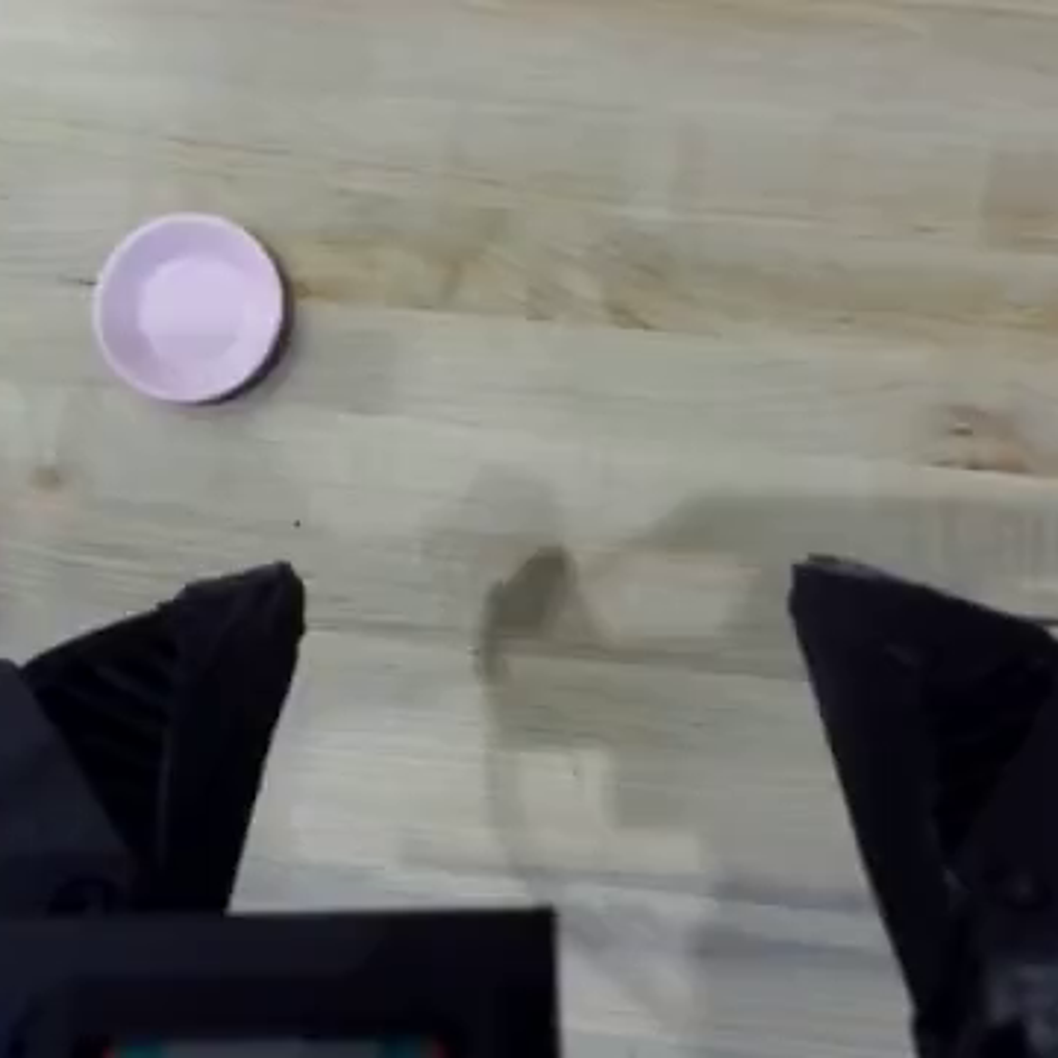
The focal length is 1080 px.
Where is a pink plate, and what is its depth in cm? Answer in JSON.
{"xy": [189, 292], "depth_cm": 45.1}
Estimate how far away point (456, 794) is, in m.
0.435
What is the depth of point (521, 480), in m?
0.442
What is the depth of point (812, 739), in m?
0.428
